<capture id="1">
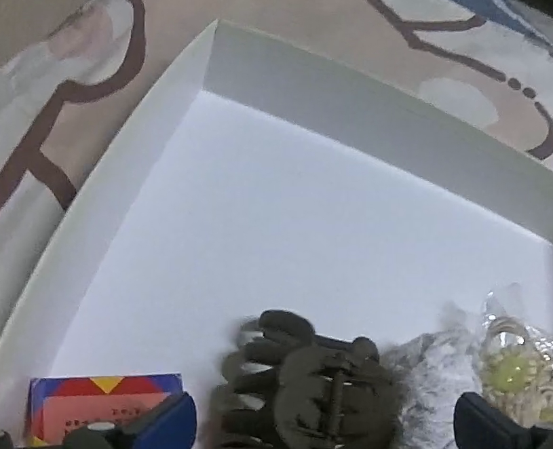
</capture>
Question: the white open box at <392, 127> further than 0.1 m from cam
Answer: Yep.

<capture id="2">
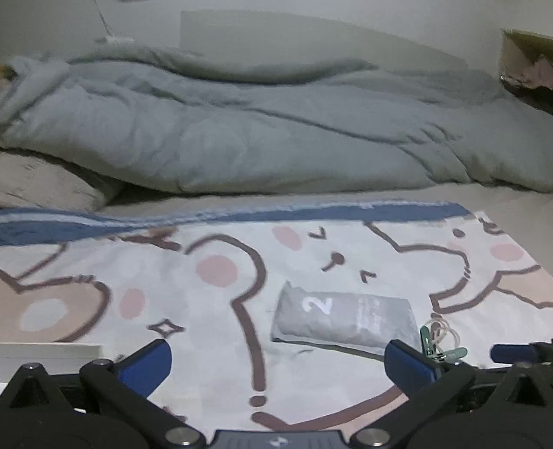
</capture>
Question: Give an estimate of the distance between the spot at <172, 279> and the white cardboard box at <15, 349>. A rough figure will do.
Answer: 0.19 m.

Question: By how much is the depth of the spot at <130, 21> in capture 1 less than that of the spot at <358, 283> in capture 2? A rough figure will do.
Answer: 0.09 m.

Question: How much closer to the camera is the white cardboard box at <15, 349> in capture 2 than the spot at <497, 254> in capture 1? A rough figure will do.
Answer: 0.09 m.

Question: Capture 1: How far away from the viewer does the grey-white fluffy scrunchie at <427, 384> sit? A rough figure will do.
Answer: 0.19 m.

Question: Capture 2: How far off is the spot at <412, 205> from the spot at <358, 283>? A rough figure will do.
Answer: 0.26 m.

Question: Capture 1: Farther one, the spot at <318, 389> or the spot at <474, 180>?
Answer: The spot at <474, 180>.

